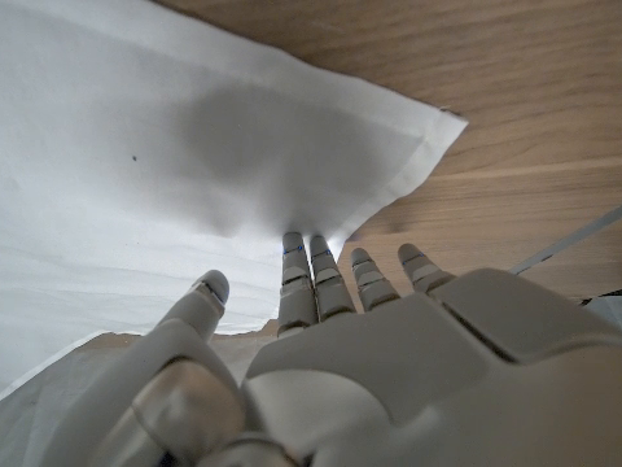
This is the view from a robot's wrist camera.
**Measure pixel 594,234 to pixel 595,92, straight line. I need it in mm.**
163mm.

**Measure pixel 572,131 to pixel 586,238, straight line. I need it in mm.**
149mm.

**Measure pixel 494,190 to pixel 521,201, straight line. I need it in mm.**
28mm.

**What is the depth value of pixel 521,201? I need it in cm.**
18.3cm.

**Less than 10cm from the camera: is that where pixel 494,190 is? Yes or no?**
No.

